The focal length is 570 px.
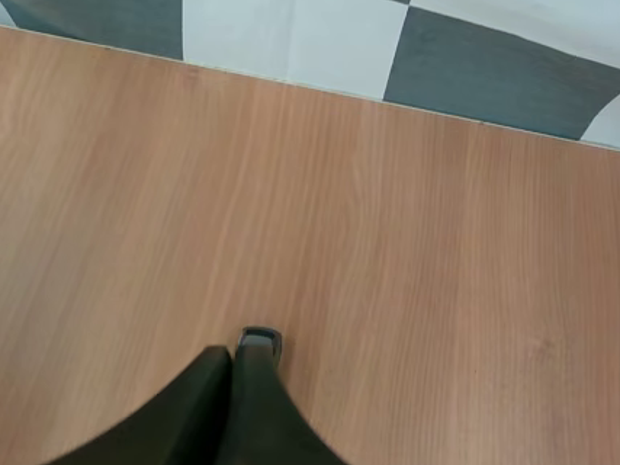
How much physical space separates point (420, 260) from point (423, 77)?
0.14m

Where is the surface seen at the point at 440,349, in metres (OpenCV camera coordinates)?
(0.083, 0.074, 0.362)

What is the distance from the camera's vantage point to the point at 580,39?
0.36 m

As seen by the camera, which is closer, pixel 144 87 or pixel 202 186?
pixel 202 186

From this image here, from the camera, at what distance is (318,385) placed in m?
0.34

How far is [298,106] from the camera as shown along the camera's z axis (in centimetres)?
42.3

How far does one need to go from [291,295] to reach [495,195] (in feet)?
0.55

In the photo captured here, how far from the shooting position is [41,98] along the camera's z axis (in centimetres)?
40.3

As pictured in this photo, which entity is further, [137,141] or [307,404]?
[137,141]

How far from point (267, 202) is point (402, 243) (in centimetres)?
9.7

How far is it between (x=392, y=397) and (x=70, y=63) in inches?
13.12

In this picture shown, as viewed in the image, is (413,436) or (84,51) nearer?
(413,436)

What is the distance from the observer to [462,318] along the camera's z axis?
1.219 ft

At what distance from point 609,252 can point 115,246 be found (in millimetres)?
341

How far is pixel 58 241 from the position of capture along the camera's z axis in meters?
0.36

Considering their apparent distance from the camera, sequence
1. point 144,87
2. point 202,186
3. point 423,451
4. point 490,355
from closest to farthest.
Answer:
point 423,451 → point 490,355 → point 202,186 → point 144,87

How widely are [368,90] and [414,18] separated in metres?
0.07

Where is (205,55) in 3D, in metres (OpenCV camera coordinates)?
(-0.080, -0.135, 0.424)

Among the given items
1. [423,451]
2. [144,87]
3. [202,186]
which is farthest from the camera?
[144,87]

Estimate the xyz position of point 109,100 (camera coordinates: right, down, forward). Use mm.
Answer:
(-148, -97, 408)

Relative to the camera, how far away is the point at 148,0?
1.299 ft

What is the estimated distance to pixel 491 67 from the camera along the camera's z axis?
0.40 m

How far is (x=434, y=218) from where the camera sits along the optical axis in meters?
0.40
